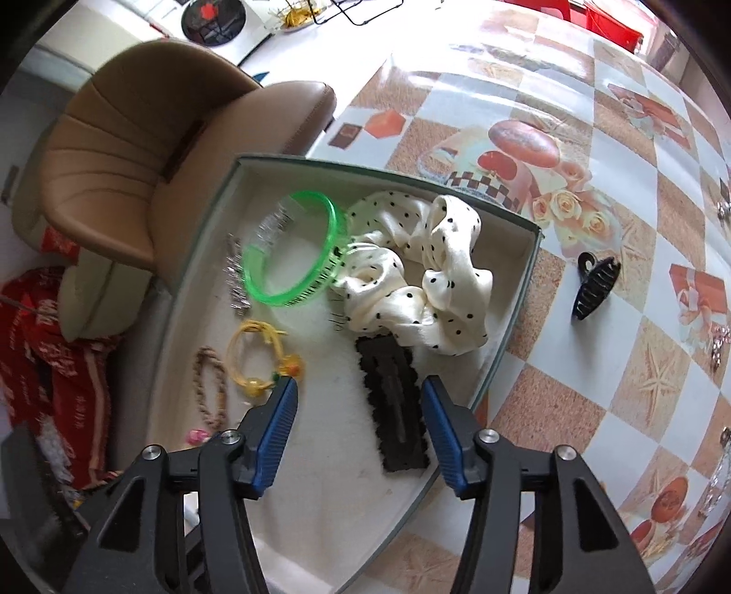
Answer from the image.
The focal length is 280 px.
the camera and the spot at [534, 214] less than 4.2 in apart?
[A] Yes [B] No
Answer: B
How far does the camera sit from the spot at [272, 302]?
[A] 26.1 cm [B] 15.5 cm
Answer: B
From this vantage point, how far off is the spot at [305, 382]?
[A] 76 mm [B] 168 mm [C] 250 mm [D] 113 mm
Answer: B
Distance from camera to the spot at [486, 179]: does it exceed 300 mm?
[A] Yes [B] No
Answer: B
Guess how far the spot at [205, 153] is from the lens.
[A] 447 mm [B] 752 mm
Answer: A
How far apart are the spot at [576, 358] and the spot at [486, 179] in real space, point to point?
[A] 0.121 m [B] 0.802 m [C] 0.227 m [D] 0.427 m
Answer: A
